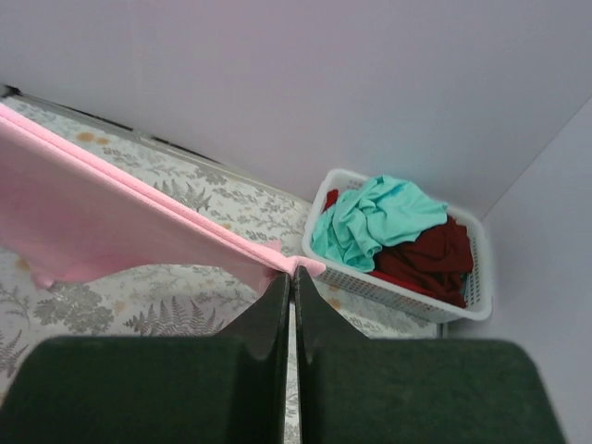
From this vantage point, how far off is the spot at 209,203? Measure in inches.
around 30.9 inches

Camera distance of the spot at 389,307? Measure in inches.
around 27.7 inches

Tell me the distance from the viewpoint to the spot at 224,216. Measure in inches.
around 30.3 inches

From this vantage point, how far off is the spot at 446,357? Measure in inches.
around 1.3 inches

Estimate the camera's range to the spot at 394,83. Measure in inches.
around 25.0 inches

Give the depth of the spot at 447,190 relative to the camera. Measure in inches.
around 29.5 inches

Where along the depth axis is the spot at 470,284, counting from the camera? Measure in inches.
around 26.6 inches

